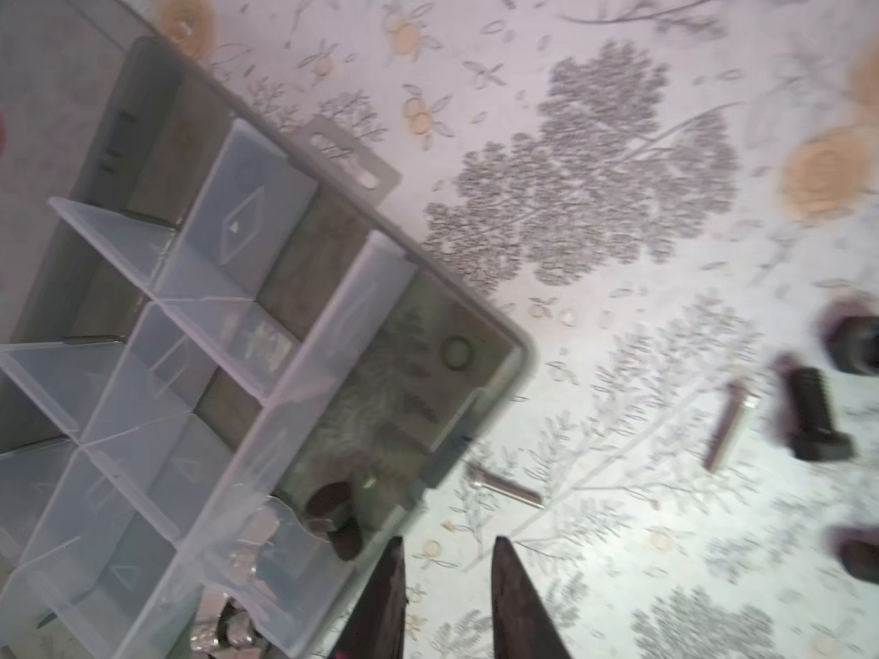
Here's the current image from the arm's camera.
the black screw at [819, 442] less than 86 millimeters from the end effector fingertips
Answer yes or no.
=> no
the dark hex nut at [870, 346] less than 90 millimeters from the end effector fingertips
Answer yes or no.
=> no
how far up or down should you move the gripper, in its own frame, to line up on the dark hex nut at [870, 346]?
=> 25 millimeters up
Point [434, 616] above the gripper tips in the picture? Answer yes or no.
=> no
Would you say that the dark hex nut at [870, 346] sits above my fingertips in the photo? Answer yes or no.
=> yes
